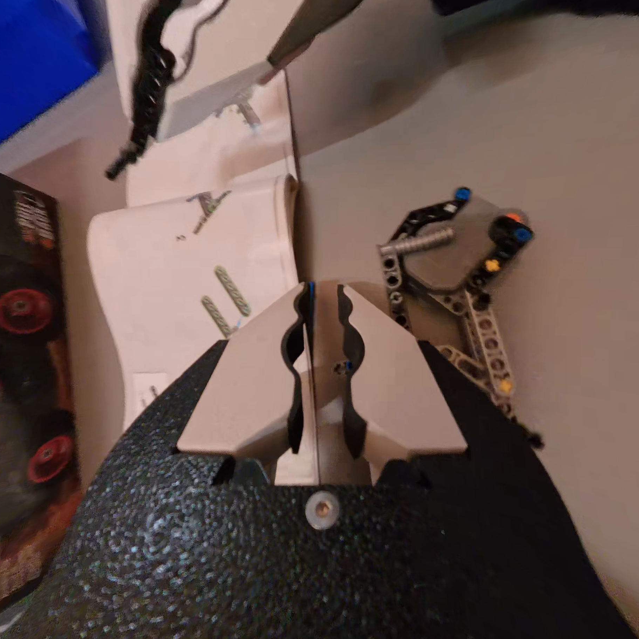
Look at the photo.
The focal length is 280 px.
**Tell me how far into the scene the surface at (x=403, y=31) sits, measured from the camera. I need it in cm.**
17.6

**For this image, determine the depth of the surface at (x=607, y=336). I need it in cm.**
13.1

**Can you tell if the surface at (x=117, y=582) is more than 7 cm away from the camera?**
no

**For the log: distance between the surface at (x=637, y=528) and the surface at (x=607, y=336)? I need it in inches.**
3.3

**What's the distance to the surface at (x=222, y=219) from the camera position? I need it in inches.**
6.2

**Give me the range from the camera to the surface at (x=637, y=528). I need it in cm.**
12.0

